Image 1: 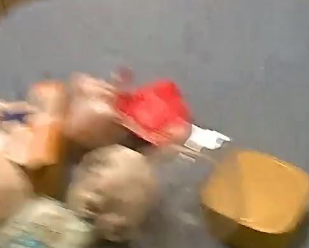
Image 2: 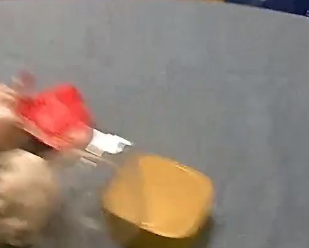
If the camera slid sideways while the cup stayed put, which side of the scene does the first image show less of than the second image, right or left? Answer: Right.
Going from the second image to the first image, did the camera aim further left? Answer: Yes.
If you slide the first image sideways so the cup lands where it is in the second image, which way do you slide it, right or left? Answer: Left.
